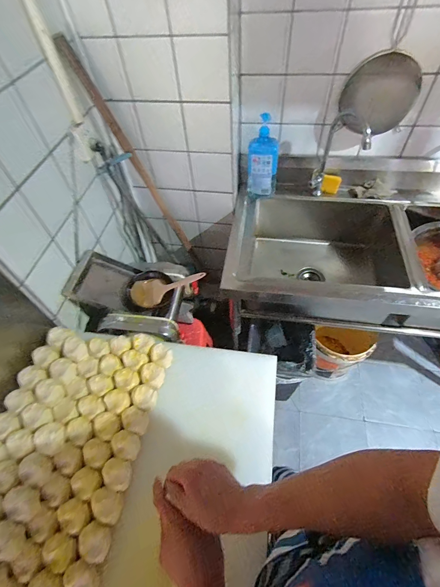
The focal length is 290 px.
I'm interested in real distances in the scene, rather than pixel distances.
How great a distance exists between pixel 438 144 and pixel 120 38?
109.7 centimetres

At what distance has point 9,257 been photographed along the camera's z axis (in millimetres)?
652

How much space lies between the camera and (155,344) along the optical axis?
0.741 m

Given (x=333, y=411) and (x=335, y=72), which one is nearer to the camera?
(x=335, y=72)

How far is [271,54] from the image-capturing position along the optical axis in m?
0.927

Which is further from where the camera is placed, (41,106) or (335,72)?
(335,72)

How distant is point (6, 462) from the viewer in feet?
1.901

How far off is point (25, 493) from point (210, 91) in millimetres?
1229

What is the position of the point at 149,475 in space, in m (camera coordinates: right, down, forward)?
(-0.144, 0.371, 0.597)

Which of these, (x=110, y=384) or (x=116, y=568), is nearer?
(x=116, y=568)

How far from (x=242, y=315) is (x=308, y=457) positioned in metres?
0.754

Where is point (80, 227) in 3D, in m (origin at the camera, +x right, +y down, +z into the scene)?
(-0.420, -0.197, 0.880)

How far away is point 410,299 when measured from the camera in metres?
0.880

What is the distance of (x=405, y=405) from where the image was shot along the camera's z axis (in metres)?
1.496

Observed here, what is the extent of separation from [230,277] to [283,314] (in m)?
0.266

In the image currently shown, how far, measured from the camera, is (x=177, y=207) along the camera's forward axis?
46.44 inches

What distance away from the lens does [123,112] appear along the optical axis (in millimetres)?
917

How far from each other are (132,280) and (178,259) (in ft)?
1.339

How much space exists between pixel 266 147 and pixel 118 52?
1.709ft

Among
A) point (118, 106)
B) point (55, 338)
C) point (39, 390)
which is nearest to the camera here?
point (39, 390)

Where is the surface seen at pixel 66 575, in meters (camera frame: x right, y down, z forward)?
(-0.253, 0.464, 0.484)

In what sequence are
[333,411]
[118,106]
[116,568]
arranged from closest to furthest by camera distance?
[116,568], [118,106], [333,411]

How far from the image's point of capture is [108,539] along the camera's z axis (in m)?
0.524
